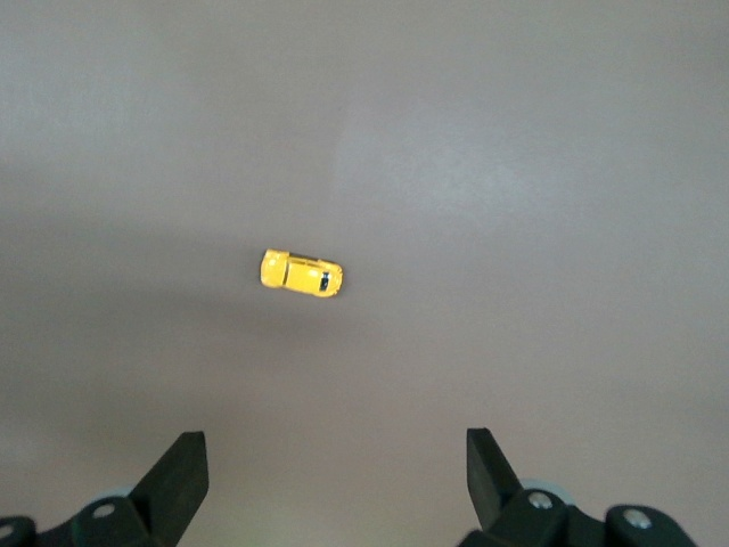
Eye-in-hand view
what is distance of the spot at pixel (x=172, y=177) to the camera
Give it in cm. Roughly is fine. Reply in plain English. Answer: In camera coordinates, the spot at pixel (x=172, y=177) has a depth of 58 cm.
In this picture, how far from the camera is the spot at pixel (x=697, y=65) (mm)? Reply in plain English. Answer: In this image, the depth of the spot at pixel (x=697, y=65) is roughly 541 mm.
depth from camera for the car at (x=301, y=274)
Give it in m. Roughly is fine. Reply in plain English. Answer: The z-distance from the camera to the car at (x=301, y=274) is 0.55 m.
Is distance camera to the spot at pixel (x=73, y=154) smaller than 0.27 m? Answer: no
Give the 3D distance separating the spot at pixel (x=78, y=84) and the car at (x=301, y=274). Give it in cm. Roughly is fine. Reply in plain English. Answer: The real-world distance between the spot at pixel (x=78, y=84) and the car at (x=301, y=274) is approximately 38 cm.
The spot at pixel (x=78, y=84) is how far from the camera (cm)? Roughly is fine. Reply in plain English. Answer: The range from the camera to the spot at pixel (x=78, y=84) is 57 cm.
